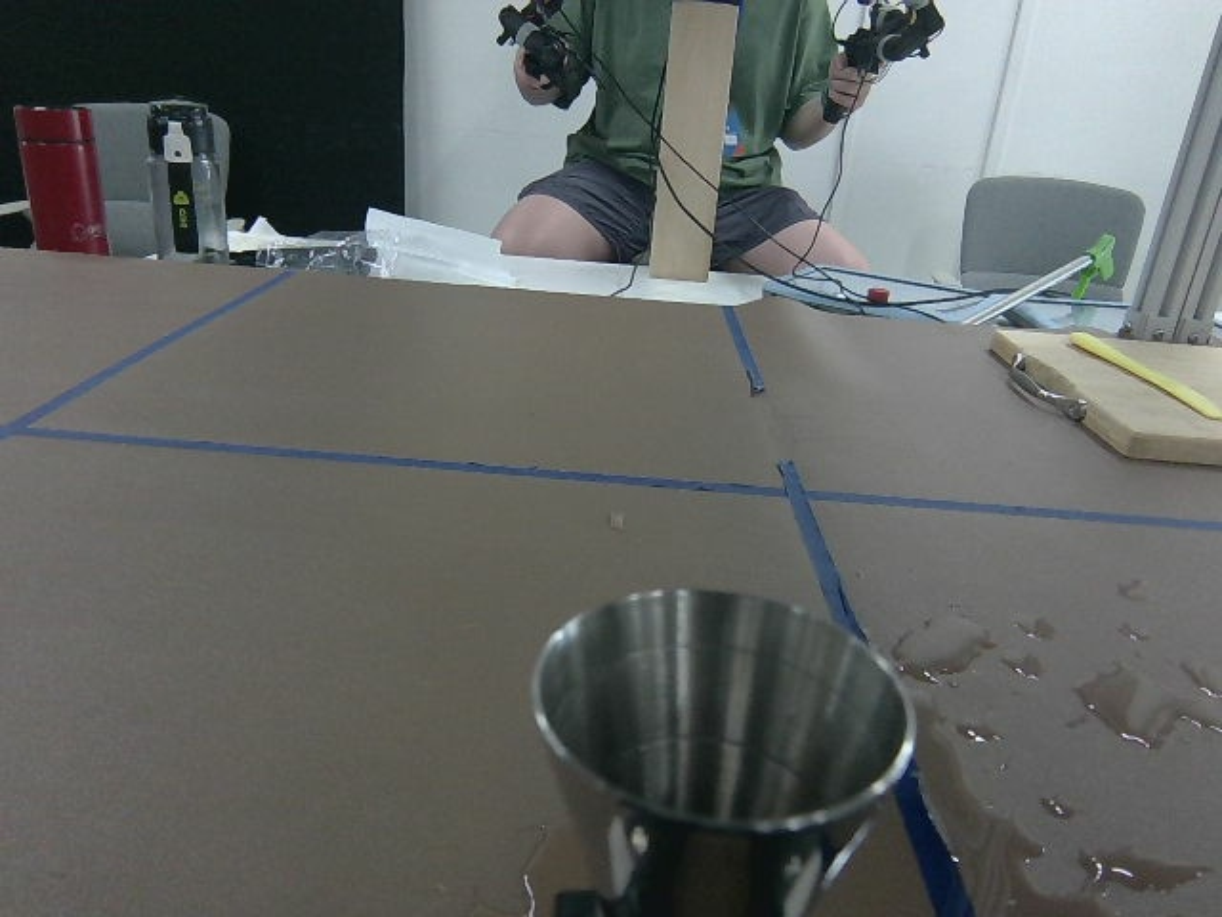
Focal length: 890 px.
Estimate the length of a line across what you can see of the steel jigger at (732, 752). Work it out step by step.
True size ≈ 7.3 cm
Edges: (552, 752), (911, 752)
Apparent size = 911 − 552 = 359 px
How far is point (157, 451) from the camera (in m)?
0.444
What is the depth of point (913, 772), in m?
0.271
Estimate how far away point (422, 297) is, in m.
0.760
